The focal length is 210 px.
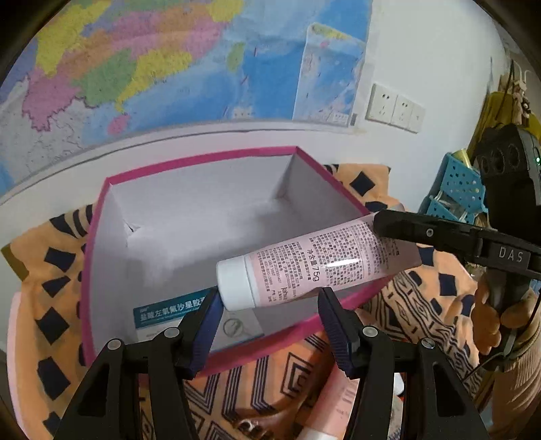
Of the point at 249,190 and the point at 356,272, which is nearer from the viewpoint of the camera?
the point at 356,272

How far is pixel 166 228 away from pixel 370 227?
286mm

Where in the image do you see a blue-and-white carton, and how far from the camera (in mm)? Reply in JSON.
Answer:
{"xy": [169, 310], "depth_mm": 173}

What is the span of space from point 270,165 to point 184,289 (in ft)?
0.735

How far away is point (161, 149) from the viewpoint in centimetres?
26.0

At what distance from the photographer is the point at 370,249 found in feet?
0.402

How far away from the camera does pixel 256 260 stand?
119 mm

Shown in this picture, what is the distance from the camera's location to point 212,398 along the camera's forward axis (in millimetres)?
157

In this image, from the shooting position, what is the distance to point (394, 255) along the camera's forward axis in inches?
4.86

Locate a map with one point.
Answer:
(169, 61)

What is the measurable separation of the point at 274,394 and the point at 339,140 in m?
0.441

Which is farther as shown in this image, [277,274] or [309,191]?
[309,191]

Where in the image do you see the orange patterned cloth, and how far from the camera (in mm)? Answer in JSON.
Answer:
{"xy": [433, 311], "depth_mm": 247}

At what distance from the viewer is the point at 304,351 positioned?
208 mm

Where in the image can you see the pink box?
(216, 359)

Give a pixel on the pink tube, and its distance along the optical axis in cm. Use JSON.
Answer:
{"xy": [314, 267], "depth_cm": 11.9}

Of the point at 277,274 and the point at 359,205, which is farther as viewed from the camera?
the point at 359,205

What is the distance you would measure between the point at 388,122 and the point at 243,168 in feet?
1.212

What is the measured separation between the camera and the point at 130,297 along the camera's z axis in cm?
21.4

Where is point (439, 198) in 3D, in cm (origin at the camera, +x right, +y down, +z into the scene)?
(74.9, -17.4, 68.6)

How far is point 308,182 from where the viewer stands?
0.310 metres

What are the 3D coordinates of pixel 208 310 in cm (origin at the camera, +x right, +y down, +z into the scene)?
(-3.0, 3.5, 9.1)
